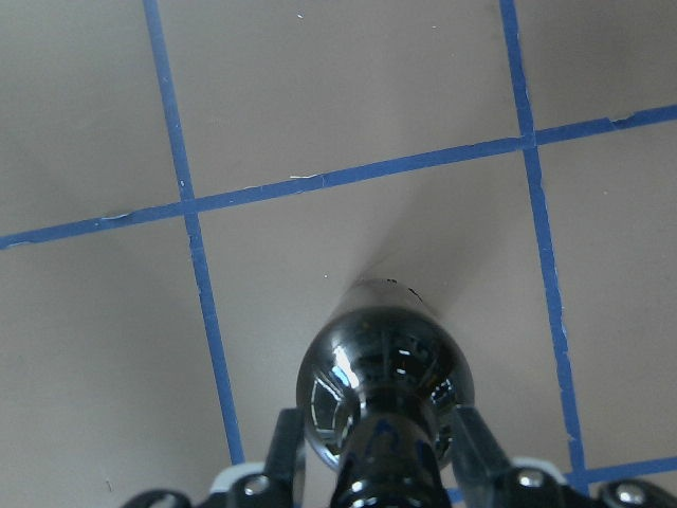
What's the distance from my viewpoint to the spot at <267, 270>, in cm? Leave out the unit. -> 35.2
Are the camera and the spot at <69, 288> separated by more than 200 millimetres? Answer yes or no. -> Yes.
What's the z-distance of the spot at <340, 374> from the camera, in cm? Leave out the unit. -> 18.6
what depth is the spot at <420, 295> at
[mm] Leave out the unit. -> 346
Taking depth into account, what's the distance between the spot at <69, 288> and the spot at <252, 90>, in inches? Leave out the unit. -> 7.9
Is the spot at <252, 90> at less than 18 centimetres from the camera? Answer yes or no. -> No.
